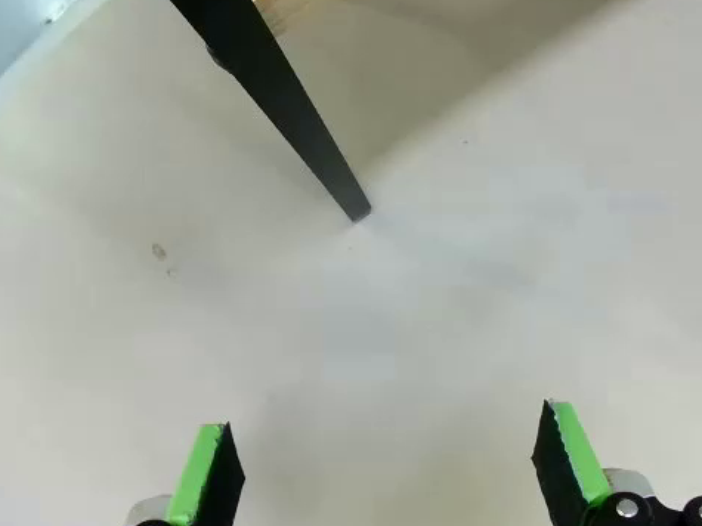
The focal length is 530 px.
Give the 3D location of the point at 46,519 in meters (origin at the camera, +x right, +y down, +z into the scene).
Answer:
(-0.173, 0.142, 0.243)

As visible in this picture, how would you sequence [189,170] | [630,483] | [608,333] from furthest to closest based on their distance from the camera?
[189,170] → [608,333] → [630,483]

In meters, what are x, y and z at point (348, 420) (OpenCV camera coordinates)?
(-0.001, 0.070, 0.230)

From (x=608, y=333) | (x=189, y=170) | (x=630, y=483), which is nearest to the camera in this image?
(x=630, y=483)

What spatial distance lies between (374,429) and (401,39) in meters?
0.184

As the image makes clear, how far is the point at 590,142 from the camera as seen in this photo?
0.228 meters

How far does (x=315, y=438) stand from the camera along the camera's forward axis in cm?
23.1

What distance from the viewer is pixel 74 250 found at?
25.6cm

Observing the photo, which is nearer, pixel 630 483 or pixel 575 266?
pixel 630 483

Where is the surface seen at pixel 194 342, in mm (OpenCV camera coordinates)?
(-74, 37, 242)

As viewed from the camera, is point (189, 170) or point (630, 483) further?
point (189, 170)

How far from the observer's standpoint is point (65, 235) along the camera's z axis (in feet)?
0.846

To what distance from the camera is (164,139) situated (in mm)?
255

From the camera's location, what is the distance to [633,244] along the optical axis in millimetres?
221

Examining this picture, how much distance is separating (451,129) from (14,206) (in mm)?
242

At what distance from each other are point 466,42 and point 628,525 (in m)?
0.223

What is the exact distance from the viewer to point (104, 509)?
9.43 inches

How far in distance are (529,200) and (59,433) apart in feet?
0.869

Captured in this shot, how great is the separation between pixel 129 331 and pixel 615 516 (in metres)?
0.229

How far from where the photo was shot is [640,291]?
21.8 centimetres

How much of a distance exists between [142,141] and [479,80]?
0.170 m

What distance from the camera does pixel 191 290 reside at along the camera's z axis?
9.65 inches

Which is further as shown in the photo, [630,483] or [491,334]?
[491,334]
